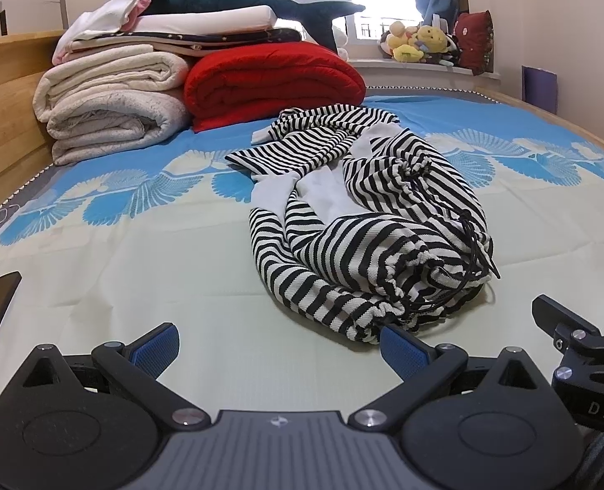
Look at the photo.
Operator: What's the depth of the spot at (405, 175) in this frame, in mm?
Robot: About 403 millimeters
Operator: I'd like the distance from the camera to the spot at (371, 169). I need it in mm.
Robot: About 426 millimeters
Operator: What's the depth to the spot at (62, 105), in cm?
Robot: About 77.7 centimeters
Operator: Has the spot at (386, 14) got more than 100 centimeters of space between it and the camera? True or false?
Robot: True
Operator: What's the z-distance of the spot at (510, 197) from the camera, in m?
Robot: About 0.433 meters
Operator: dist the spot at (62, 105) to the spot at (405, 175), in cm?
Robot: About 113.2 centimeters
